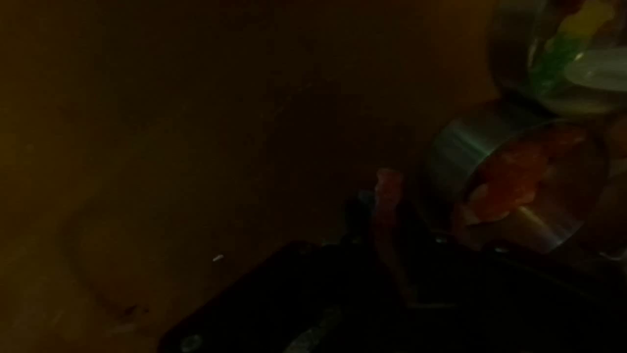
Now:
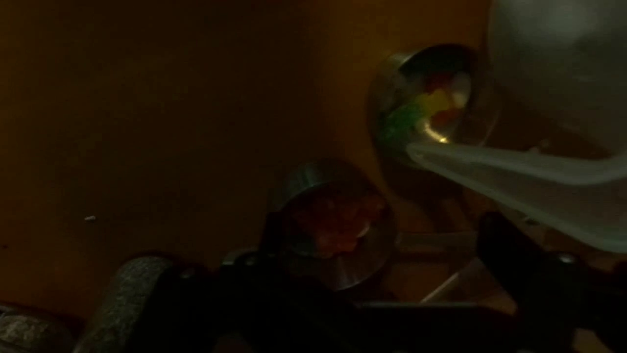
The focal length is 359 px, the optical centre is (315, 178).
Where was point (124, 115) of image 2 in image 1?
[219, 136]
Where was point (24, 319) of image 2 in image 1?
out of view
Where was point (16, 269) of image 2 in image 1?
[163, 327]
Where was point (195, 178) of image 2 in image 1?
[315, 180]
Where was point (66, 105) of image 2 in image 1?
[154, 146]
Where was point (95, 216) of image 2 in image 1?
[222, 255]
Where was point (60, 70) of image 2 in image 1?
[133, 108]
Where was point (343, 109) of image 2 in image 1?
[477, 33]
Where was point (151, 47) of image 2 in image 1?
[225, 41]
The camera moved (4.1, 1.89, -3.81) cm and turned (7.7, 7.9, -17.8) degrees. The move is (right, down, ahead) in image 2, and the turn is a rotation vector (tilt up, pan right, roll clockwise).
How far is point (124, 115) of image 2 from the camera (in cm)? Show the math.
In image 1: (219, 136)
Lens distortion: small
Corrected for the turn = (219, 136) rotated by (-7.7, -7.9, 17.8) degrees = (177, 147)
Parallax in x = 177 - 124 = 53 px
Pixels from centre = 177 - 315 = -138 px
Depth = (focal length * move right - pixels from centre * move ahead) / parallax = (359 * 4.1 - (-138) * (-3.81)) / 53 = (1471.9 - 525.78) / 53 = 946.12 / 53 = 17.9 cm
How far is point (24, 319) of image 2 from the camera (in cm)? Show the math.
In image 1: out of view, so can't triangulate
Estimated depth ≈ 20.1 cm
